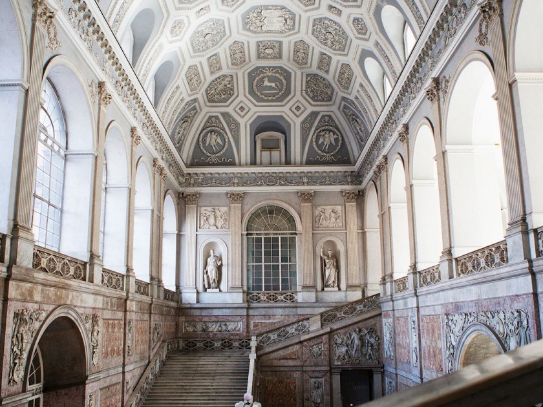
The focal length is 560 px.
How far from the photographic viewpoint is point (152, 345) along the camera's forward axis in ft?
63.0

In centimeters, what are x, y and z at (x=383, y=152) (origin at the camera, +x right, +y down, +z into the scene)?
(414, -188, 2092)

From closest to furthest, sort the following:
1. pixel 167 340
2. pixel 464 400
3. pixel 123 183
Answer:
pixel 464 400 → pixel 123 183 → pixel 167 340

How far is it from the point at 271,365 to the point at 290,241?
649 centimetres

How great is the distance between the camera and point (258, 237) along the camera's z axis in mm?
25627

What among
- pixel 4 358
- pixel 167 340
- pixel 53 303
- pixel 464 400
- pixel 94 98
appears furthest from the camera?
pixel 167 340

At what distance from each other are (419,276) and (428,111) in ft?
15.5

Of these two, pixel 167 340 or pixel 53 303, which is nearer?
pixel 53 303

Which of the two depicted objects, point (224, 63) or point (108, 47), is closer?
point (108, 47)

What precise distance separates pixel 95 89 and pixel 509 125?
969cm

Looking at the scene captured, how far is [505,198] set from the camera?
25.4m

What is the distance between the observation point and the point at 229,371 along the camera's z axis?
19.8 metres

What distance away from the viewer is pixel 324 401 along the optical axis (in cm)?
2051

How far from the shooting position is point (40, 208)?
13.0 m

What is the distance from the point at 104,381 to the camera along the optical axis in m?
14.2

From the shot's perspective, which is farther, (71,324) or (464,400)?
(71,324)

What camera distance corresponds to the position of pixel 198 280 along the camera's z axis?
80.9 ft

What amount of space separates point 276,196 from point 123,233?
10240mm

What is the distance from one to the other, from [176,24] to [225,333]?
1239 centimetres

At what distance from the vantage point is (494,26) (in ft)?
35.6

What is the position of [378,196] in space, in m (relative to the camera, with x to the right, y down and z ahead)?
(4.13, -0.29, 21.74)

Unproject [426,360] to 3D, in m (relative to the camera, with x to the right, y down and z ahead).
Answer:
(4.24, 4.29, 15.36)

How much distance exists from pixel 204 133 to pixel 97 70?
12.0 m
